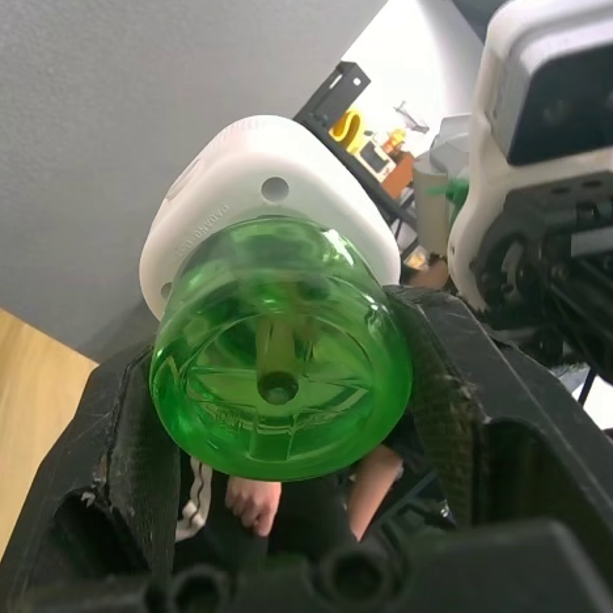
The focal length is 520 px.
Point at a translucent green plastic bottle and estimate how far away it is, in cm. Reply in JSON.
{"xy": [280, 363], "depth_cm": 8.5}
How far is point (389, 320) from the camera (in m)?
0.083
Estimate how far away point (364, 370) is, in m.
0.083
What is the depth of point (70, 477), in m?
0.065
